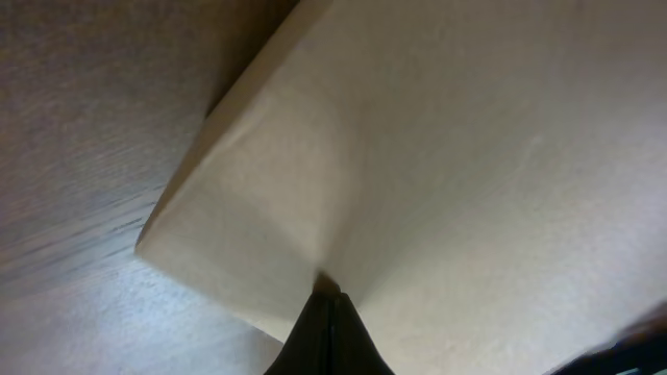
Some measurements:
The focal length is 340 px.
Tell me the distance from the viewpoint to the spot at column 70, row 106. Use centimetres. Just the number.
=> 15.8
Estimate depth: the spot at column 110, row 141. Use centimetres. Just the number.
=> 16.8
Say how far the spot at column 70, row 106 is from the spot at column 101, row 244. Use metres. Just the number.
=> 0.083
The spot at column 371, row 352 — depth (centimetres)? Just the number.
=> 6.2
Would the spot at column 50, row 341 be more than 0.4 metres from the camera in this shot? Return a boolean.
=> False
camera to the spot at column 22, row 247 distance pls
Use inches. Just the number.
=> 7.5
